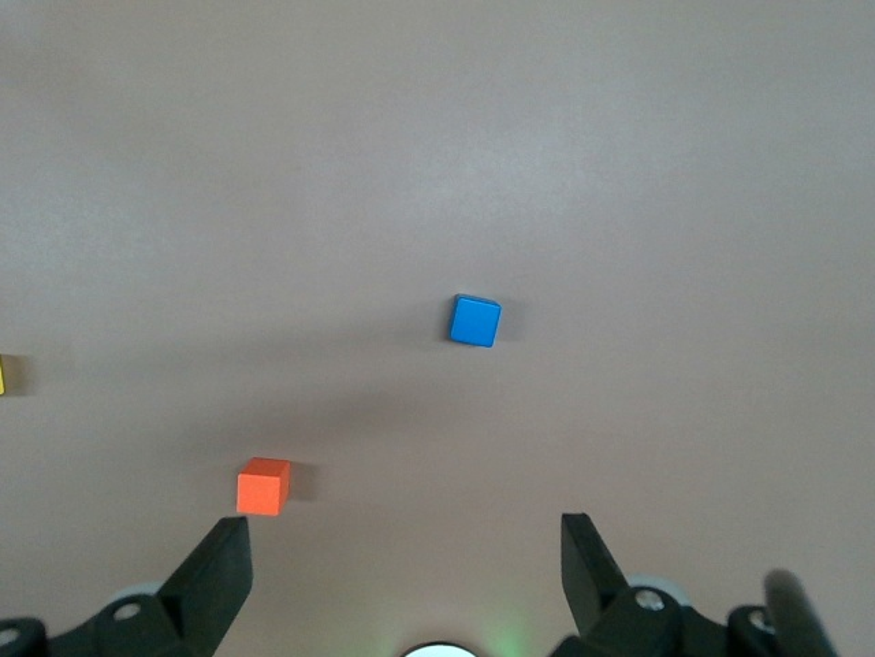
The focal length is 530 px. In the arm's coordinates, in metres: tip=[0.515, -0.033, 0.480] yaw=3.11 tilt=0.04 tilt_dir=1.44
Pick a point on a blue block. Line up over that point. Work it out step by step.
Blue block: at (475, 315)
Spot straight below the gripper: (429, 317)
Gap right in the image: about 0.052 m
Gap up in the image: about 0.007 m
Image right, in the arm's axes = (cos(yaw), sin(yaw)) = (cos(3.11), sin(3.11)) = (-1.000, 0.032)
Image up, in the arm's axes = (-sin(yaw), cos(yaw)) = (-0.032, -1.000)
Move = gap right * image right + gap up * image up = 0.052 * (-1.000, 0.032) + 0.007 * (-0.032, -1.000) = (-0.052, -0.005) m
New position = tip + move = (0.515, -0.033) + (-0.052, -0.005) = (0.463, -0.038) m
Length of the move = sqrt((-0.052)^2 + (-0.005)^2) = 0.052 m
Lined up before the move (within 0.02 m)? 0.052 >= 0.02, so no
